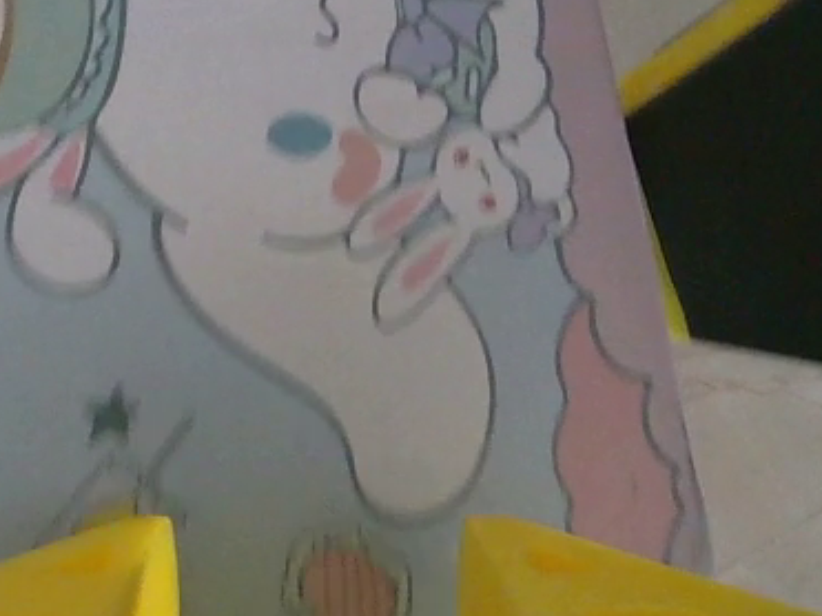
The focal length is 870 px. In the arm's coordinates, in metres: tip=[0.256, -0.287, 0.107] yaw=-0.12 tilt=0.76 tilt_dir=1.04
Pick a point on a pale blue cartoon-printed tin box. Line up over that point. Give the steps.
Pale blue cartoon-printed tin box: at (118, 131)
Going straight down, the gripper lands at: (304, 558)
Offset right in the picture ≈ -0.021 m
Offset up in the picture ≈ 0.051 m
Picture right, in the arm's axes = (cos(yaw), sin(yaw)) = (cos(-0.12), sin(-0.12)) = (0.993, -0.120)
Picture up, in the arm's axes = (-sin(yaw), cos(yaw)) = (0.120, 0.993)
Move = offset right * picture right + offset up * picture up = -0.021 * (0.993, -0.120) + 0.051 * (0.120, 0.993) = (-0.015, 0.053) m
Goal = tip + move = (0.256, -0.287) + (-0.015, 0.053) = (0.241, -0.234) m
Length of the move = sqrt((-0.015)^2 + 0.053^2) = 0.055 m
Lined up already (within 0.02 m)? 0.055 >= 0.02, so no
